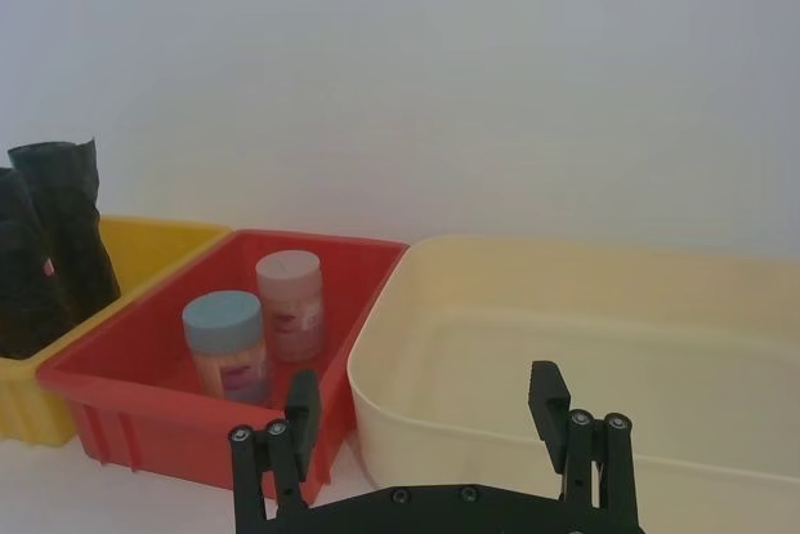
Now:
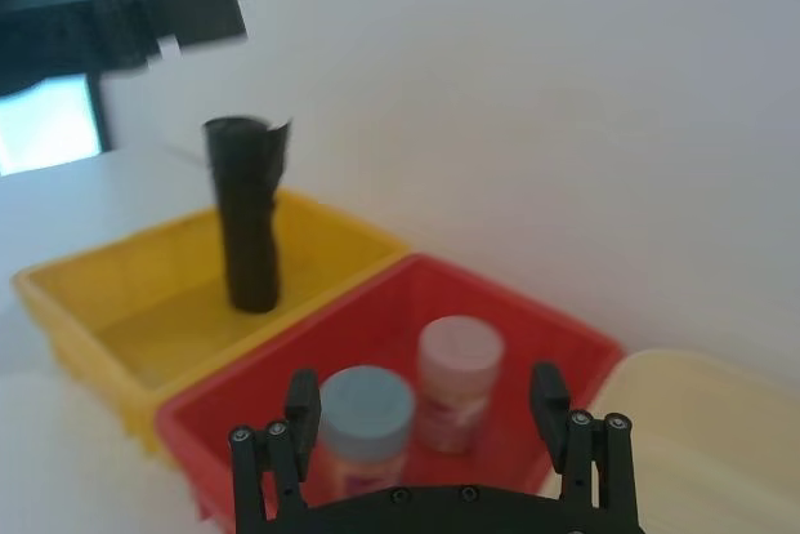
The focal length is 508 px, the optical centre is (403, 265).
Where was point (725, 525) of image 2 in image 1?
[556, 330]
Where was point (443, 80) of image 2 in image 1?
[266, 68]
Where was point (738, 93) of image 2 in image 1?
[475, 28]
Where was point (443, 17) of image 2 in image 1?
[253, 16]
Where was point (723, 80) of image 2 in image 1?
[463, 22]
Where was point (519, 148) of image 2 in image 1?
[341, 108]
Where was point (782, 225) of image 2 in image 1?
[529, 113]
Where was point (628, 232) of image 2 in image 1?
[437, 150]
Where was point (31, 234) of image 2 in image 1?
out of view
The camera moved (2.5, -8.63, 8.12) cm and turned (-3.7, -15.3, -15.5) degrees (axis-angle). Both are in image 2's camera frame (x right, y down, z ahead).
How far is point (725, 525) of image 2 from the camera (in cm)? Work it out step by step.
Match in image 1: (556, 330)
Lens distortion: small
With the camera's turn undone = (556, 330) rotated by (3.7, 15.3, 15.5) degrees = (694, 365)
Disparity in y = 365 - 525 = -160 px
Pixels from centre = 365 - 265 = 100 px
Depth = (focal length · move down - pixels from centre · move ahead) / disparity = (508 · (-8.63) - 100 · 8.12) / (-160) = (-4384.04 - 812) / (-160) = -5196.04 / (-160) = 32.5 cm
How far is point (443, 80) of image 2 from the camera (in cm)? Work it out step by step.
Match in image 1: (266, 68)
Lens distortion: small
With the camera's turn undone = (266, 68) rotated by (3.7, 15.3, 15.5) degrees = (463, 22)
Disparity in y = 22 - 80 = -58 px
Pixels from centre = 22 - 265 = -243 px
Depth = (focal length · move down - pixels from centre · move ahead) / disparity = (508 · (-8.63) - (-243) · 8.12) / (-58) = (-4384.04 - (-1973.16)) / (-58) = -2410.88 / (-58) = 41.6 cm
